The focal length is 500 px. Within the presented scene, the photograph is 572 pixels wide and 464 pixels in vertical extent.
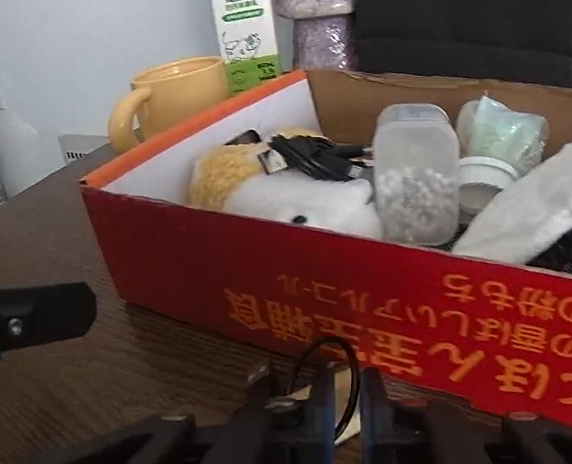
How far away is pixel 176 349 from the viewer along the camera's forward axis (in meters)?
0.227

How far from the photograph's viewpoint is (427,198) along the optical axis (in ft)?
0.764

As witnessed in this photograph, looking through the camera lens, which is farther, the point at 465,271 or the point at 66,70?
the point at 66,70

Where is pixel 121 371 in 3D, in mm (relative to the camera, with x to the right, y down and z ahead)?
(-79, 64, 220)

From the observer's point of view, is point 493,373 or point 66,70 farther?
point 66,70

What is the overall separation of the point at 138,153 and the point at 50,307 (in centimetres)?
13.4

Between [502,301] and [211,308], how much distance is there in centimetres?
12.7

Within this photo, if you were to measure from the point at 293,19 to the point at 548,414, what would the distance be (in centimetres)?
56.1

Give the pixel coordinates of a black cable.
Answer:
(310,160)

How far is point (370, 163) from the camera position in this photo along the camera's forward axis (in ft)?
0.859

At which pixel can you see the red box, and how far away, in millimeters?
(479, 314), 143 millimeters

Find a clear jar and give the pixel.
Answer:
(415, 180)

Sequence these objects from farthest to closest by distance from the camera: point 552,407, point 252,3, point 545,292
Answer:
1. point 252,3
2. point 552,407
3. point 545,292

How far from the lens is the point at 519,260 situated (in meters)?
0.162

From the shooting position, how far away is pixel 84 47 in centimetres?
103.9

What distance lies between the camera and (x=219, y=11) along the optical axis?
573 mm

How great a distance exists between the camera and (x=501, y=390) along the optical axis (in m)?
0.155

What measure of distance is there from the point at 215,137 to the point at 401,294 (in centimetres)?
19.1

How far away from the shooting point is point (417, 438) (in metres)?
0.086

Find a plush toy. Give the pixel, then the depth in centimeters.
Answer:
(303,200), 22.8 centimeters

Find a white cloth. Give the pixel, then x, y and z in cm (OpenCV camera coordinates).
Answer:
(559, 200), at (9.9, -1.3, 16.2)

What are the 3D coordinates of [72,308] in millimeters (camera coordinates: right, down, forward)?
(-70, 24, 152)
